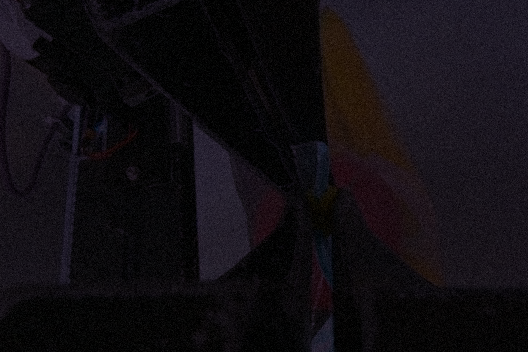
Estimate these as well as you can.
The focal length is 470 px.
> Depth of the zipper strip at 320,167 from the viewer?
144 millimeters
